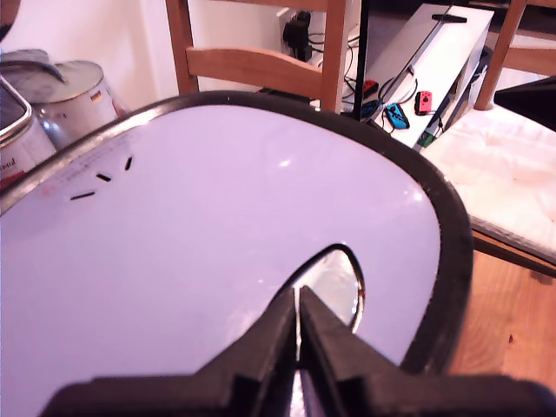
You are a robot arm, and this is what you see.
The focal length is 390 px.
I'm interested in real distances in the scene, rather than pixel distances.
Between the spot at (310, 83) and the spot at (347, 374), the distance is 51 cm.
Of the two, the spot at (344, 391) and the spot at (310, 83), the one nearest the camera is the spot at (344, 391).
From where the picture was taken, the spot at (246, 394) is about 6 cm away.
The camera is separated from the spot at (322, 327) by 10 cm.
